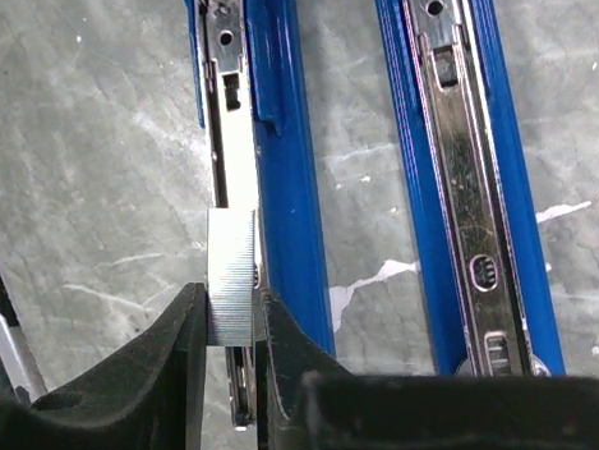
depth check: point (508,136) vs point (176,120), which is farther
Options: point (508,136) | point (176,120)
point (176,120)
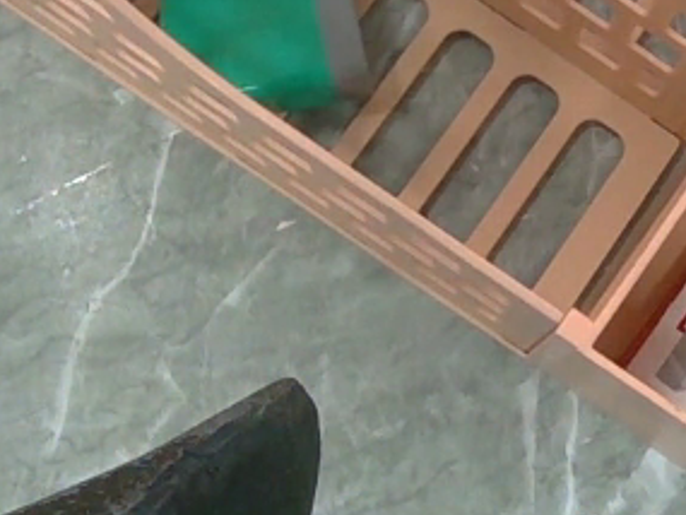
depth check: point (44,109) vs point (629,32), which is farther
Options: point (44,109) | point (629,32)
point (44,109)
